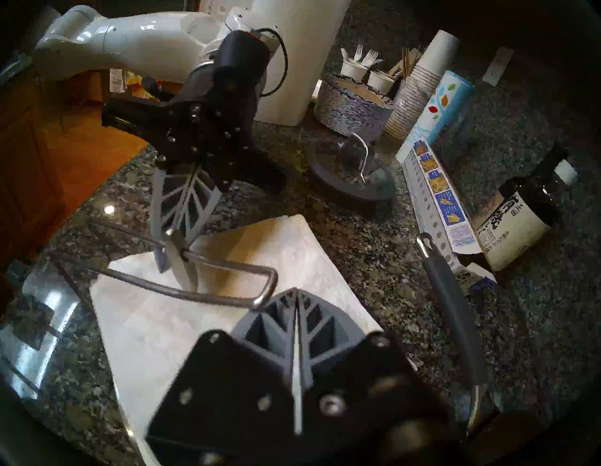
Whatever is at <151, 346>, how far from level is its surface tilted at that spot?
16°
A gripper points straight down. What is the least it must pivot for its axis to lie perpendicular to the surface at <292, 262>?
14°
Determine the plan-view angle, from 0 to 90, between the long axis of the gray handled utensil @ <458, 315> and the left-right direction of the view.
71°
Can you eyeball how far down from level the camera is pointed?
46°
